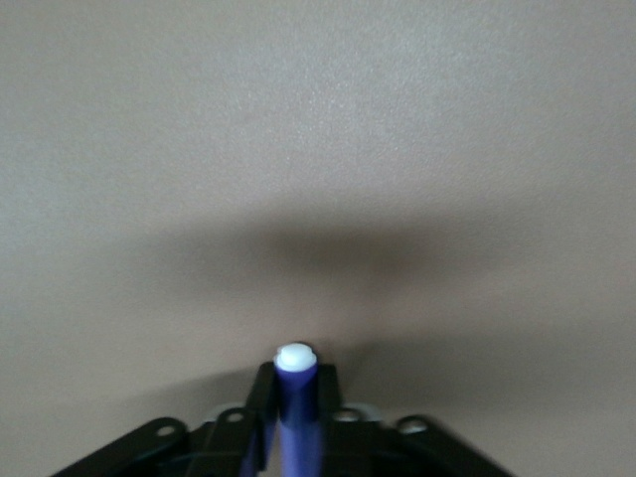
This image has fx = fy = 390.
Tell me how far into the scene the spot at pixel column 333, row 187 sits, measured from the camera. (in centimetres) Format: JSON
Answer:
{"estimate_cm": 13}
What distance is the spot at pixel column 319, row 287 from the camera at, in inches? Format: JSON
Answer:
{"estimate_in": 5}
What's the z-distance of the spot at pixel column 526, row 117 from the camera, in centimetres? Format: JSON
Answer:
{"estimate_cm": 12}
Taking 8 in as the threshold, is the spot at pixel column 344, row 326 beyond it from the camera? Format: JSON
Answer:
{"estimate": false}
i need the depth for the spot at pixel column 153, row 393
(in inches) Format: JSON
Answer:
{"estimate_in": 6}
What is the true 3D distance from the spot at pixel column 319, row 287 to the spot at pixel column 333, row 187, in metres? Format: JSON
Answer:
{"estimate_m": 0.04}
